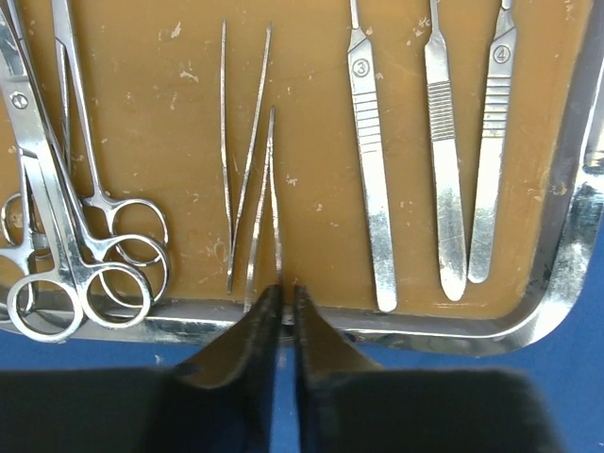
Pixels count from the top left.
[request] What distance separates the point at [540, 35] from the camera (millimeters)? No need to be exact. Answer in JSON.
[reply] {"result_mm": 130}
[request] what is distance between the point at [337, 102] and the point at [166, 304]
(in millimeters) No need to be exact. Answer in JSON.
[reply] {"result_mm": 105}
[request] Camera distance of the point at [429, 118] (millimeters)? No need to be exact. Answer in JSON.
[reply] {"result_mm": 136}
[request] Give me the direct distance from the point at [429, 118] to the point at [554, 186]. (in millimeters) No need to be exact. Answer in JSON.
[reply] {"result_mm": 56}
